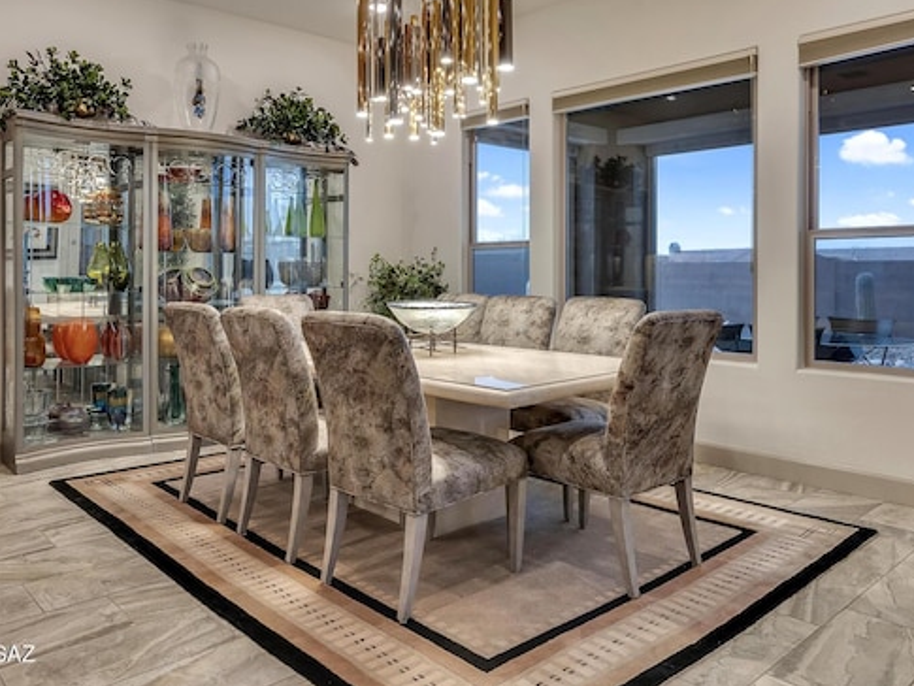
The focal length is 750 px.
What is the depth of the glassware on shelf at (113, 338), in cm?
443.0
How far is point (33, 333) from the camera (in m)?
4.141
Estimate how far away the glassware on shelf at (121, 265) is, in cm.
444.1
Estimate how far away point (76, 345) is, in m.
4.312
